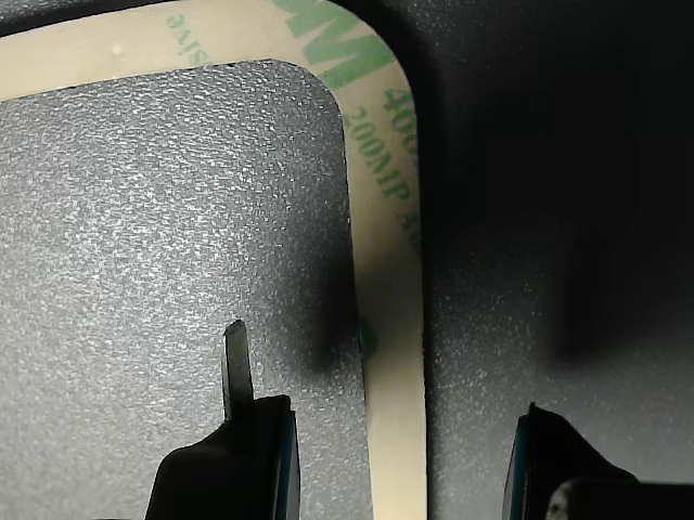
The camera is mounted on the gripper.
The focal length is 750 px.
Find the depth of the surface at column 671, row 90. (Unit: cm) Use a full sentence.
The surface at column 671, row 90 lies at roughly 11.2 cm from the camera.
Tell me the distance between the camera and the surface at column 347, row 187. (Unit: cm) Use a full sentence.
Relative to the camera, the surface at column 347, row 187 sits at a depth of 12.3 cm.
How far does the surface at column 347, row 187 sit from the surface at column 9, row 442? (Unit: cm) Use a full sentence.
Measured in 3D, the distance from the surface at column 9, row 442 to the surface at column 347, row 187 is 9.9 cm.
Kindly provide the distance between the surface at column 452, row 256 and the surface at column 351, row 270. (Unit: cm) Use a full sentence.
The Euclidean distance from the surface at column 452, row 256 to the surface at column 351, row 270 measures 1.7 cm.
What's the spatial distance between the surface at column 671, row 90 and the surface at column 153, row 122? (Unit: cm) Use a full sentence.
From the surface at column 671, row 90 to the surface at column 153, row 122 it is 8.7 cm.
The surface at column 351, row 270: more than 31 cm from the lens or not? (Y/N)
N
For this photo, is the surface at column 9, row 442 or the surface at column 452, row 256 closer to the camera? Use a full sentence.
In the depth comparison of the surface at column 9, row 442 and the surface at column 452, row 256, the closer one is the surface at column 452, row 256.
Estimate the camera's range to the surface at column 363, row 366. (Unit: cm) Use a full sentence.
Judging by eye, the surface at column 363, row 366 is 13.4 cm from the camera.
